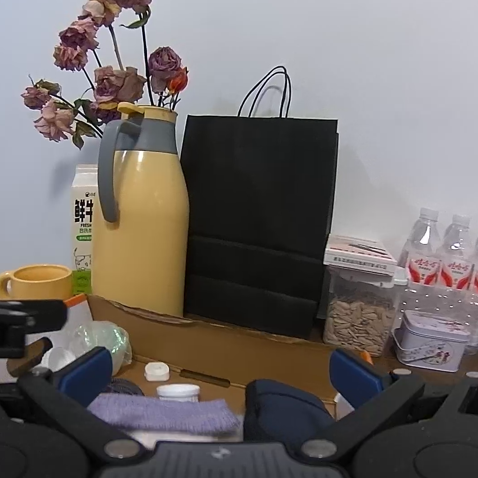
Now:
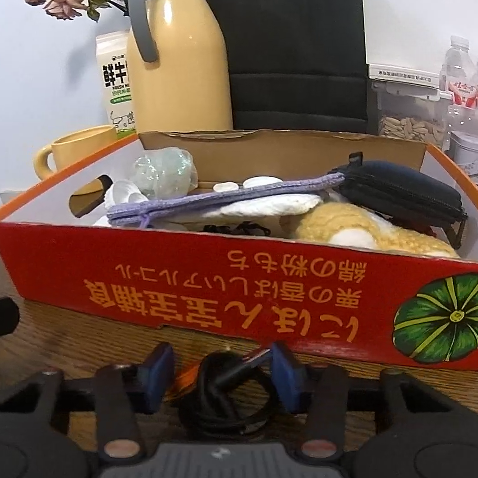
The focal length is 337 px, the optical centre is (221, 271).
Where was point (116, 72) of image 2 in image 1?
[86, 209]
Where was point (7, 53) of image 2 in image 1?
[5, 140]
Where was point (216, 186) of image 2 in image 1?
[149, 364]
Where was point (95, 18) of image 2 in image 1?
[79, 145]
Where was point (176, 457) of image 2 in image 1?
on the gripper
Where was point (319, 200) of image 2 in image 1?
hidden
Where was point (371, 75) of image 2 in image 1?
[326, 261]
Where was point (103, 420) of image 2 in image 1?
on the gripper
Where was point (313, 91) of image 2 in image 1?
[269, 267]
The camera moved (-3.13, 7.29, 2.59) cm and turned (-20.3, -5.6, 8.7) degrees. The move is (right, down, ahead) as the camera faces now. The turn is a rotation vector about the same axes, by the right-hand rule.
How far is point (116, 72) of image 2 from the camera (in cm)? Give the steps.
Match in image 1: (86, 209)
Lens distortion: too large to triangulate
Estimated depth: about 46.4 cm
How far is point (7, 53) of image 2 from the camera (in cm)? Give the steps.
Match in image 1: (5, 140)
Lens distortion: too large to triangulate
Estimated depth: about 70.5 cm
